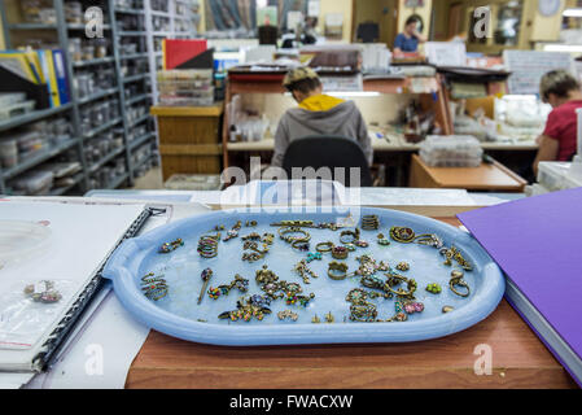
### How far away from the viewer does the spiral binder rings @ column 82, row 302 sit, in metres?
0.600

